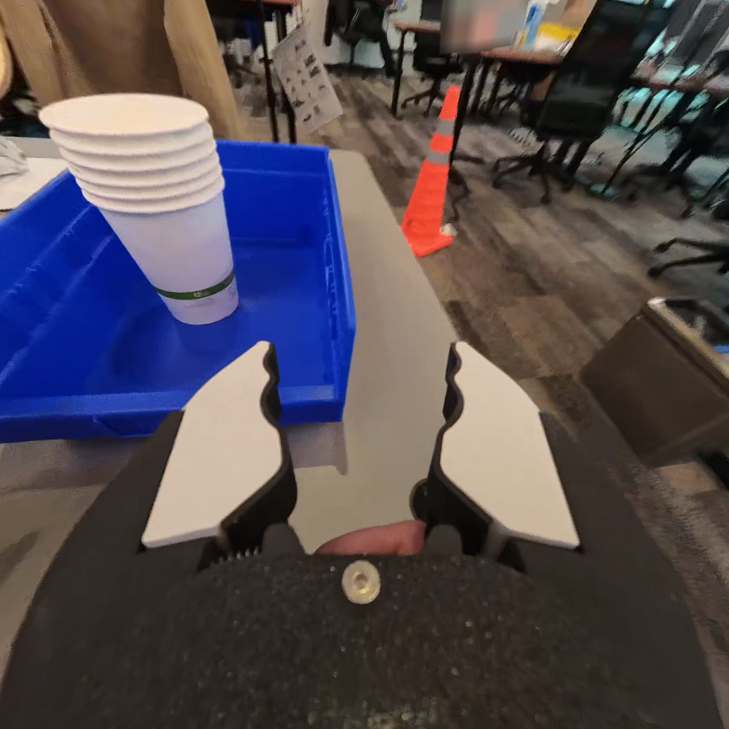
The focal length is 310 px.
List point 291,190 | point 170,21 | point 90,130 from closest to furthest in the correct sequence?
1. point 90,130
2. point 291,190
3. point 170,21

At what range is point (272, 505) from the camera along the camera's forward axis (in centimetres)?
6.9

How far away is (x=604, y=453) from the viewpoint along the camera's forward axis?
1.06 m

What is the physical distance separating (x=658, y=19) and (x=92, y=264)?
115.30 inches

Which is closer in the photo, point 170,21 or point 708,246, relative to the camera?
point 170,21

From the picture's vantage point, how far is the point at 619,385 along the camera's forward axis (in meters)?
1.12

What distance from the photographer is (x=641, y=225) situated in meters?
2.27

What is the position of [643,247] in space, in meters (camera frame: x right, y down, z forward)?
(1.832, -0.765, 2.047)

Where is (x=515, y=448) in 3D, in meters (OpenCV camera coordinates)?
(0.037, 0.021, 0.077)

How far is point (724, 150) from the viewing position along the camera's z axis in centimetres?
220.1

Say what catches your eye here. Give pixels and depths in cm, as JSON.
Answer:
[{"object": "orange traffic cone", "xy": [434, 175], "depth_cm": 156.1}, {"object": "dark box", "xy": [669, 392], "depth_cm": 95.6}]

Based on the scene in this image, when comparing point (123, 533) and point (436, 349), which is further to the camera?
point (436, 349)

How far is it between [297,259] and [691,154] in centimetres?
349.3

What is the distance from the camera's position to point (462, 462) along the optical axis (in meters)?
0.07

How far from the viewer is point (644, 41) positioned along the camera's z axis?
5.830ft

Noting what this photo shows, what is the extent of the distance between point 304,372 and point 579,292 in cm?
187.9

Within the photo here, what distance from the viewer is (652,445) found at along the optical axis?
1019 millimetres

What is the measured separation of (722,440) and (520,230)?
160.9 centimetres
